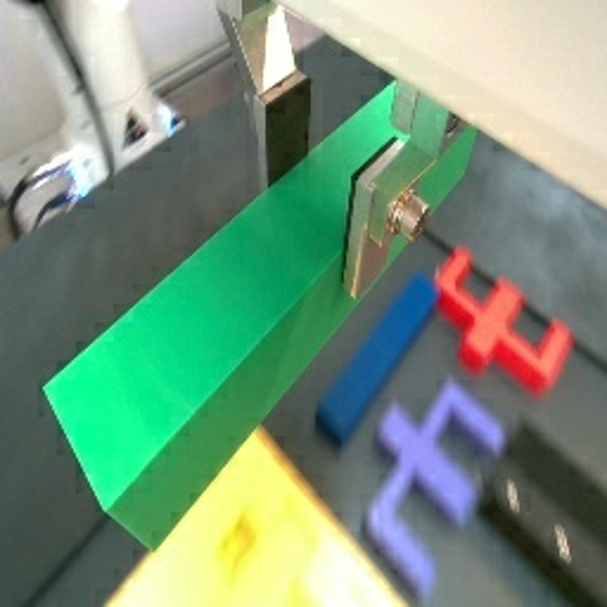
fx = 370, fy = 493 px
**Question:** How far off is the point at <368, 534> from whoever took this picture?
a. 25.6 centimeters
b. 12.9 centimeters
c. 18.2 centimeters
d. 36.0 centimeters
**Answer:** d.

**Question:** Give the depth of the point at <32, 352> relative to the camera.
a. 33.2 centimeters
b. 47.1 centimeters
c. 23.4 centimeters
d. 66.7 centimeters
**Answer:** a.

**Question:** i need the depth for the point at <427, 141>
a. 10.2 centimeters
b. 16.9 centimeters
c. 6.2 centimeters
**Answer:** a.

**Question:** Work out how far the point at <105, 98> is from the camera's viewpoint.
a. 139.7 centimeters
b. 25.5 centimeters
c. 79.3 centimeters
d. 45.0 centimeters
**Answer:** d.

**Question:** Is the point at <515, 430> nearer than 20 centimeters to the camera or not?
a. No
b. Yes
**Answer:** a.

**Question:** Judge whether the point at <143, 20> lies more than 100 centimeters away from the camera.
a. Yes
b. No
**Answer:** b.

